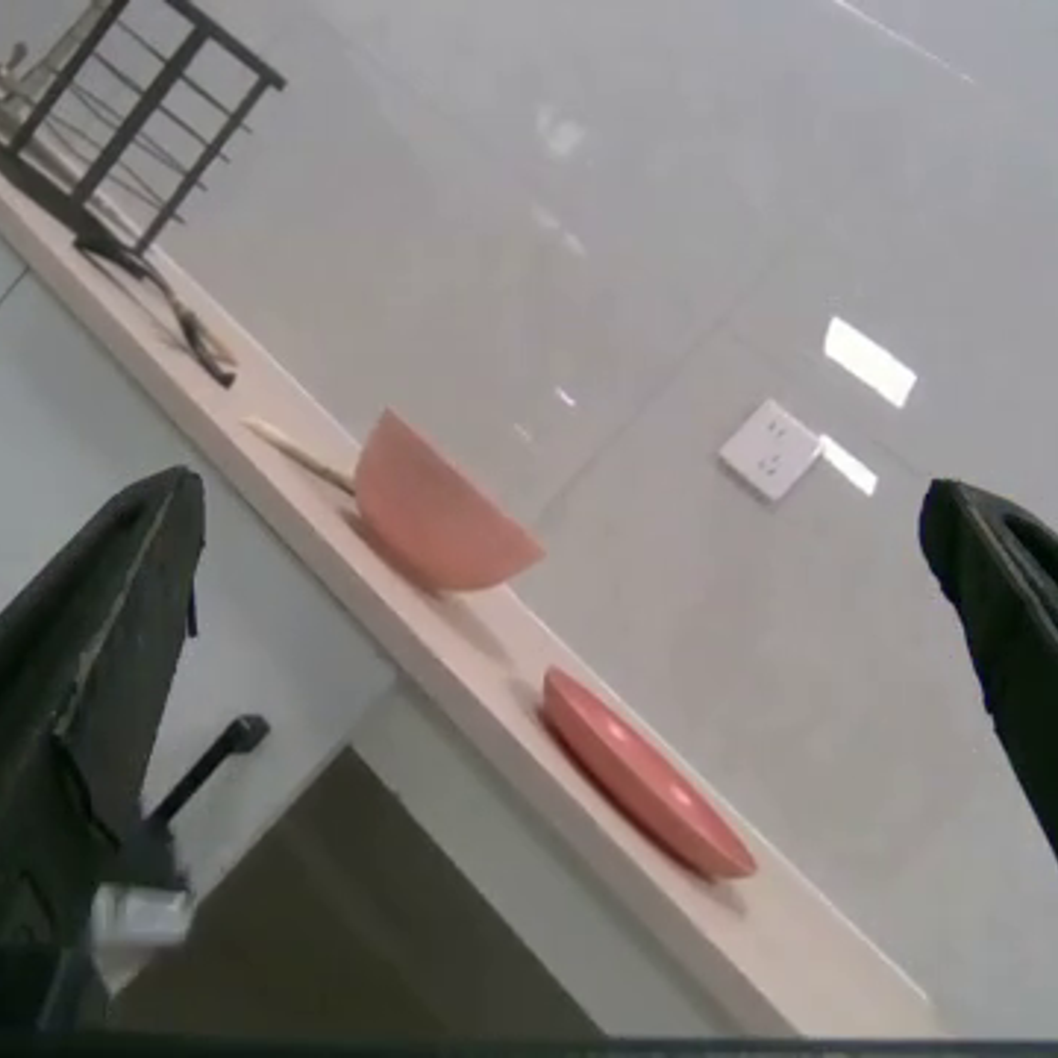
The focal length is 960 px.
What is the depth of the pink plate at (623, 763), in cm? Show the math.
Physical span: about 16.1 cm
Endpoints: (544, 683), (737, 877)
Span in the image = sqrt((737 - 544)^2 + (877 - 683)^2) = 274 px
Depth = focal length * physical span / span in the image = 960 * 16.1 / 274 = 56.4 cm
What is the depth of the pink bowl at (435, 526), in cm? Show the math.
Physical span: about 12.2 cm
Endpoints: (360, 458), (497, 582)
Span in the image = sqrt((497 - 360)^2 + (582 - 458)^2) = 185 px
Depth = focal length * physical span / span in the image = 960 * 12.2 / 185 = 63.3 cm
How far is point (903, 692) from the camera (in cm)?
96.9
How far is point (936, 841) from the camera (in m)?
0.939
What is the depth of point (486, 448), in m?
1.135
